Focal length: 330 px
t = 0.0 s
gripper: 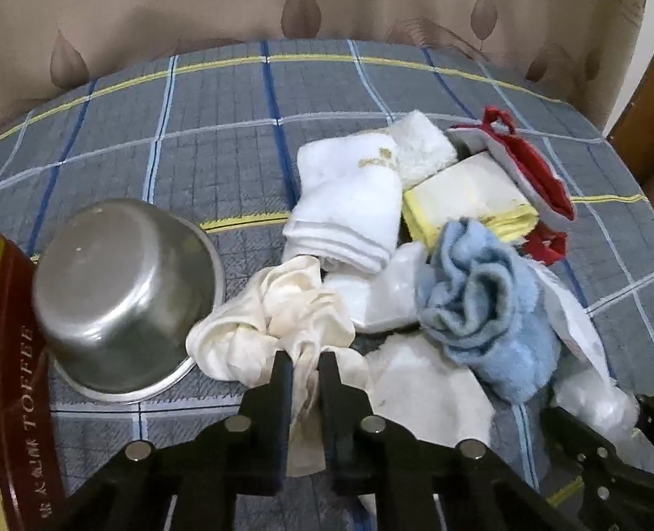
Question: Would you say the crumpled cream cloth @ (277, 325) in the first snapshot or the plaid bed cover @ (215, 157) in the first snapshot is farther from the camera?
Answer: The plaid bed cover

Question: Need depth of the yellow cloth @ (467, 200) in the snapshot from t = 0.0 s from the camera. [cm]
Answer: 17.7 cm

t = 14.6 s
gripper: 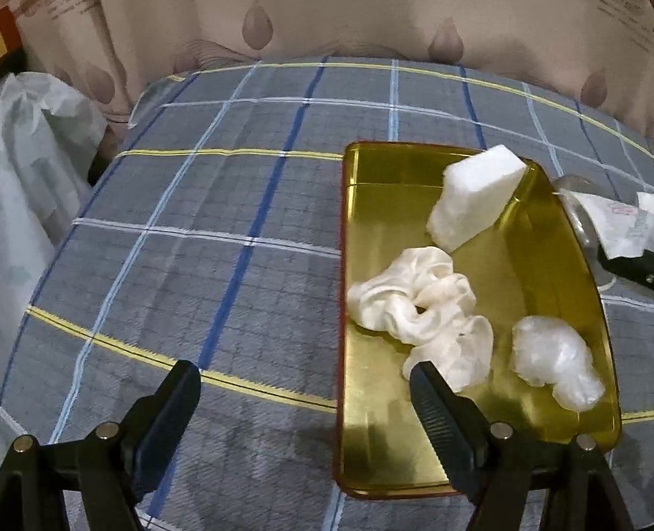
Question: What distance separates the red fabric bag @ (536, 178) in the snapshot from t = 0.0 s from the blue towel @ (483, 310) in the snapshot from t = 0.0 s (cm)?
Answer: 9.5 cm

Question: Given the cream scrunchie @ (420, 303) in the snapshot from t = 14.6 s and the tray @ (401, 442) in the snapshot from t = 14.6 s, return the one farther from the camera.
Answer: The cream scrunchie

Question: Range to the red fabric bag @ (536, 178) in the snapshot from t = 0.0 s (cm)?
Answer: 15.2 cm

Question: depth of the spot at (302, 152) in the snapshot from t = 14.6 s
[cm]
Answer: 30.5 cm

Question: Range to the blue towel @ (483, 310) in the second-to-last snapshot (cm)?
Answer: 11.6 cm

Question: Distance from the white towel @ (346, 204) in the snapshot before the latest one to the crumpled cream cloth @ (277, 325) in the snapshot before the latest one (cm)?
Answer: 6.8 cm

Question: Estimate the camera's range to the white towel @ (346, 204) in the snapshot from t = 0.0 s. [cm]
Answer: 15.7 cm

